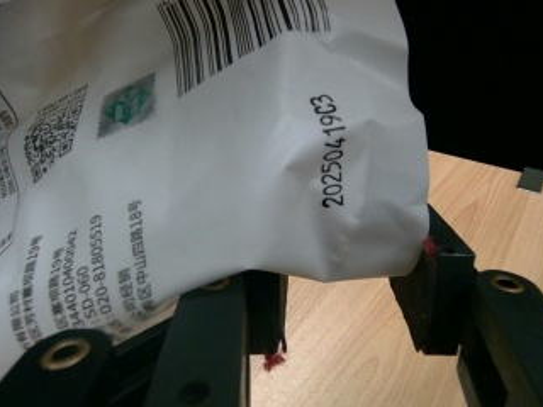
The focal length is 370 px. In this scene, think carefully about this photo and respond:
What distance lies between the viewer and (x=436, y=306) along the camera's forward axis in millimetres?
69

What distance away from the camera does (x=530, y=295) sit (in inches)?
2.45

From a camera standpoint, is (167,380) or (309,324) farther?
(309,324)

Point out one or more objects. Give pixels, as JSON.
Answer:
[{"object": "pouch", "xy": [197, 153]}]

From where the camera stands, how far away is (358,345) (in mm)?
211

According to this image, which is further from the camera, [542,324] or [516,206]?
[516,206]

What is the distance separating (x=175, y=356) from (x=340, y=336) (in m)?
0.183

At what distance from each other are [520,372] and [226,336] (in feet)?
0.139

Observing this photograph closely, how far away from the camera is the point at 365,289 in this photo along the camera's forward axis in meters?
0.247

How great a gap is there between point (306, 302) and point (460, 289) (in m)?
0.180

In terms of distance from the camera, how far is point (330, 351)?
21.0 centimetres

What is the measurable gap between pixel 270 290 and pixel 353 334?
0.539 feet

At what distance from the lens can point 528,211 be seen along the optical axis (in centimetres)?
30.2

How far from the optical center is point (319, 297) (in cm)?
24.4

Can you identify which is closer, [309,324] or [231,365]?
[231,365]

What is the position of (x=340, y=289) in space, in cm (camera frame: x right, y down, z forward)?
(4.7, 5.8, 24.9)

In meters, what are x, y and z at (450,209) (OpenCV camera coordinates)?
(0.158, 0.005, 0.313)

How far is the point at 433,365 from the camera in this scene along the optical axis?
7.71 inches
